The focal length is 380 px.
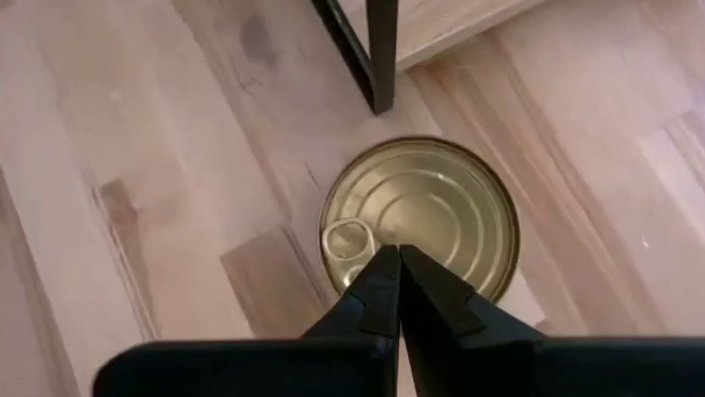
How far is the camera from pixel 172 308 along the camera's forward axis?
0.636ft

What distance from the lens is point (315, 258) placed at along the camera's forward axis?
0.19 metres

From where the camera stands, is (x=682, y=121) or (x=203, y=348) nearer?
(x=203, y=348)

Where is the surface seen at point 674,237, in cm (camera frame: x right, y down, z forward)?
(16.2, 2.0, 18.3)

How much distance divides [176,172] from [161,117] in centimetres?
3.3

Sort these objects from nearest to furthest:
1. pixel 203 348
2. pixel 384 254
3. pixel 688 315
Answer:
pixel 203 348 < pixel 384 254 < pixel 688 315

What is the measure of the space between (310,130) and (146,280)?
114 millimetres

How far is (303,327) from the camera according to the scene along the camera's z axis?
7.40 inches

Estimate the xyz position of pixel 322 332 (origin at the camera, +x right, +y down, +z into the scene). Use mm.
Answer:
(-5, 21, 61)

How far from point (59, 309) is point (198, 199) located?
0.09 meters

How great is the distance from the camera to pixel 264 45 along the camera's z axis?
0.702 ft

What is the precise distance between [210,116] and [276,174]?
0.164ft

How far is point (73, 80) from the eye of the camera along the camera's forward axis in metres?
0.22

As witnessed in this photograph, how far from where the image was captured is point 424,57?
0.543 feet

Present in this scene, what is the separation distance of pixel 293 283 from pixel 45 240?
13.4cm

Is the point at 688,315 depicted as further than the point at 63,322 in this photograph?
No

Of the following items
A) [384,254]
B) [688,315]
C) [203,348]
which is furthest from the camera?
[688,315]

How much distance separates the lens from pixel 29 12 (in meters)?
0.23

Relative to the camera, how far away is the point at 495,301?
15.4cm

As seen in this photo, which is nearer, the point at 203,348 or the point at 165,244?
the point at 203,348

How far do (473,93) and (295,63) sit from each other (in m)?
0.10

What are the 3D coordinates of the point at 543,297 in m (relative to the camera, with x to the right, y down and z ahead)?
(0.094, 0.049, 0.182)

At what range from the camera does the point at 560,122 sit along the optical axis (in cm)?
19.6
